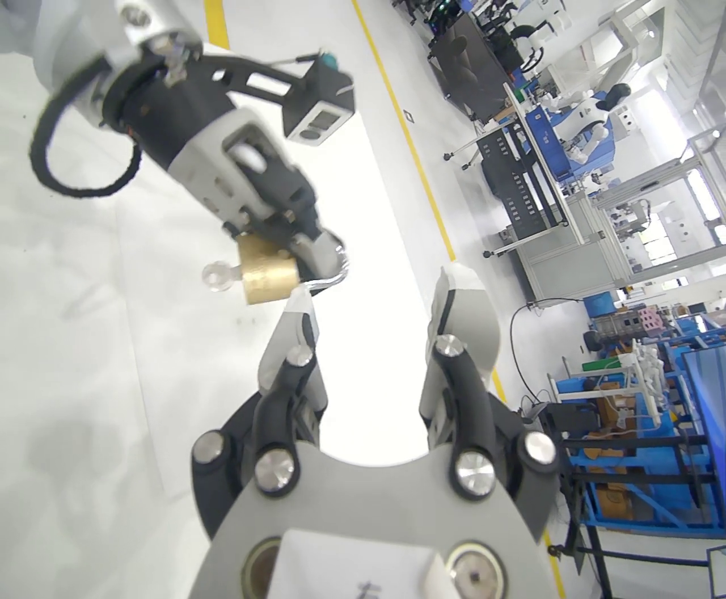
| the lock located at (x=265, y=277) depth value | 0.6 feet |
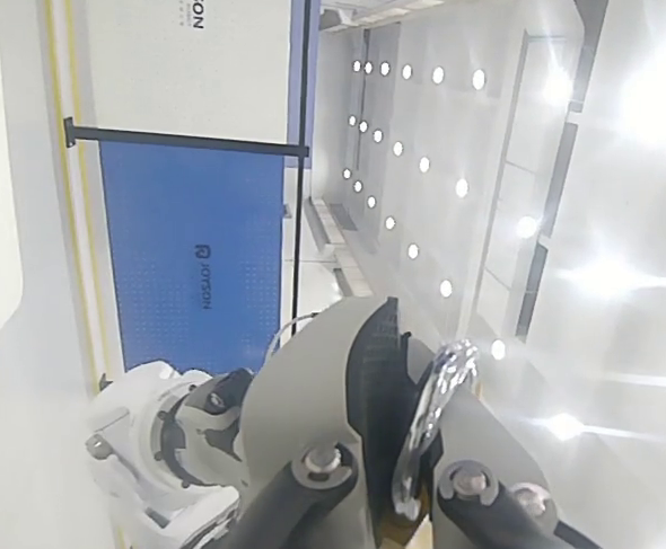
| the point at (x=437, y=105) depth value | 28.7 feet |
